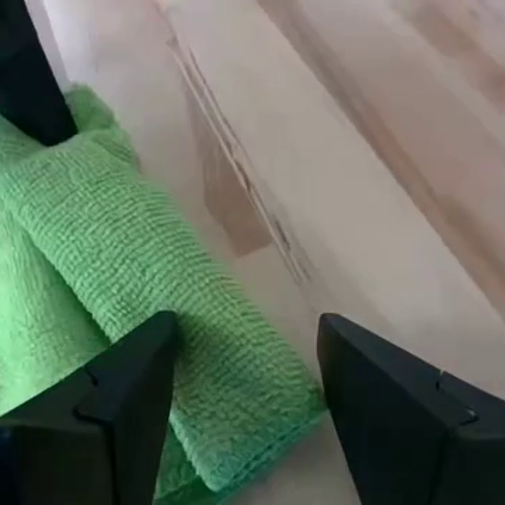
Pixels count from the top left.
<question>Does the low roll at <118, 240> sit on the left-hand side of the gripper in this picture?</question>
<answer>Yes.</answer>
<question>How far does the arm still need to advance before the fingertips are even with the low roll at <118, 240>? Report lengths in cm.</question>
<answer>1.6cm.</answer>
